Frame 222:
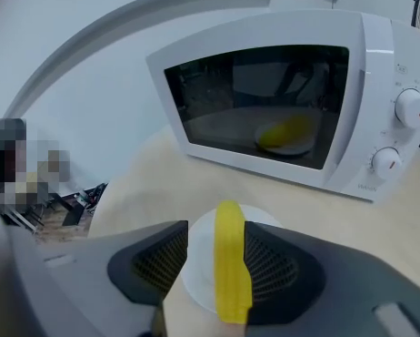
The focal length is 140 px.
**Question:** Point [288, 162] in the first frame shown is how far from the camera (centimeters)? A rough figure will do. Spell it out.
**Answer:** twenty centimetres

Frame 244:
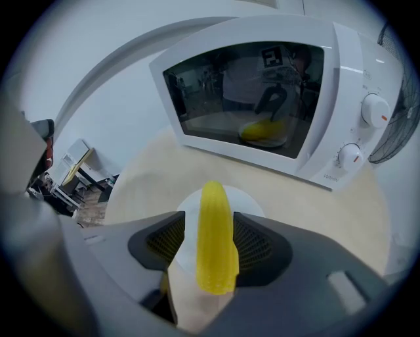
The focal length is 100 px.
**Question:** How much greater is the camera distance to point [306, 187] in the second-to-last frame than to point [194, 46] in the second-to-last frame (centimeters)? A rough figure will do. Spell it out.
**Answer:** seven centimetres

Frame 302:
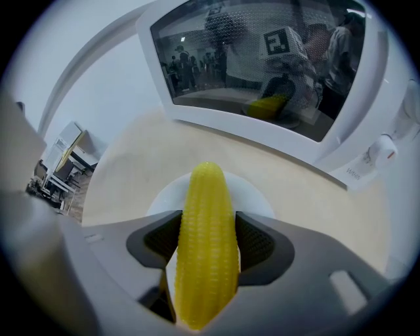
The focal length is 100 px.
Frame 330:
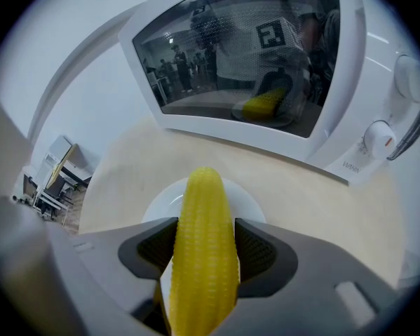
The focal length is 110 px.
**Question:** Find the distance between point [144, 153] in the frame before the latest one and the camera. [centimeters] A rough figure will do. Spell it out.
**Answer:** nineteen centimetres

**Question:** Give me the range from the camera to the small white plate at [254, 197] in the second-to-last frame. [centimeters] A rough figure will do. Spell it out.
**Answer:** eleven centimetres

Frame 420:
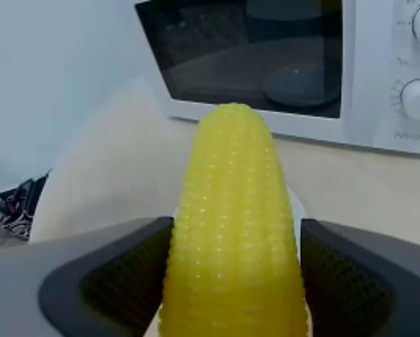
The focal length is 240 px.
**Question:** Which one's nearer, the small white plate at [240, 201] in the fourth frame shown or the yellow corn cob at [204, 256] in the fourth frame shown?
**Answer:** the yellow corn cob

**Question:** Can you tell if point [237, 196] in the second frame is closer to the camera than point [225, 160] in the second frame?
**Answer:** yes

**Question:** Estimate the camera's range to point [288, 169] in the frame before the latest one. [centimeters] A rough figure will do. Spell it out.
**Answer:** fourteen centimetres

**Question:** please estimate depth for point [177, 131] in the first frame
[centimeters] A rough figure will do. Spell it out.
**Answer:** thirty-one centimetres

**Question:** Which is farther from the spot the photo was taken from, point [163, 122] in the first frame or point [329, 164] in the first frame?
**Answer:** point [163, 122] in the first frame

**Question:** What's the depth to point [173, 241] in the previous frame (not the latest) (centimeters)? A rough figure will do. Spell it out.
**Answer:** nine centimetres

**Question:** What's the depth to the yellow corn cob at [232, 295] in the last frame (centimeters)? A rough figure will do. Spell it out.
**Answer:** seven centimetres

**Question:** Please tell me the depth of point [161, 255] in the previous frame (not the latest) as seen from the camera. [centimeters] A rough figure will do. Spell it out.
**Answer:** seven centimetres

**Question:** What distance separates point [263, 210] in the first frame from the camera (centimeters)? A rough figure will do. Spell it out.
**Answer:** twenty centimetres

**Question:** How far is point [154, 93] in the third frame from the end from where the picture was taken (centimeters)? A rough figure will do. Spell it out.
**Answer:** forty-eight centimetres

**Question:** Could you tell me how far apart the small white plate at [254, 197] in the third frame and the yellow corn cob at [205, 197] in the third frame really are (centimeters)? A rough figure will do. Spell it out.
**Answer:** six centimetres

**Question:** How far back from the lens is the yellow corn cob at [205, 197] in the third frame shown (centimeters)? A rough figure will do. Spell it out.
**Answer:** ten centimetres

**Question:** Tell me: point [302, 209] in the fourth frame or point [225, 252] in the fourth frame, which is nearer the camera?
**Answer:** point [225, 252] in the fourth frame

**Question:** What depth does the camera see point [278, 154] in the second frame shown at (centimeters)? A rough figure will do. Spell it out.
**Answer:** sixteen centimetres

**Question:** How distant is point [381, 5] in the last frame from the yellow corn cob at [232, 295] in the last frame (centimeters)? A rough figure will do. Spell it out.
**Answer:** twenty-one centimetres

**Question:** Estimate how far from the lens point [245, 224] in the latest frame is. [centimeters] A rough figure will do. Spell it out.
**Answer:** eight centimetres

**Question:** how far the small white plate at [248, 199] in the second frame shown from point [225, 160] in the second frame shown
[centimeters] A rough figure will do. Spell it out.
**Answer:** twelve centimetres

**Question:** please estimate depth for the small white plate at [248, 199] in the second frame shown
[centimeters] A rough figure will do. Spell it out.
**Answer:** sixteen centimetres

